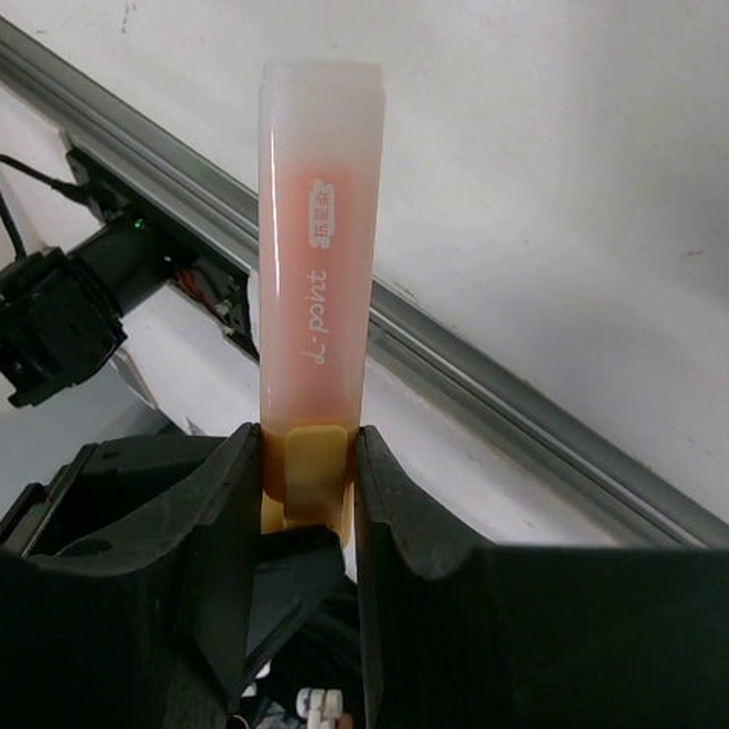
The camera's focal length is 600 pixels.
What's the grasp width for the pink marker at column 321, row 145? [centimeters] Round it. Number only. 2
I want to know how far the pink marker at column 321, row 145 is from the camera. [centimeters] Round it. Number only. 11
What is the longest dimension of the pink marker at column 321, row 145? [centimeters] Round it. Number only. 10
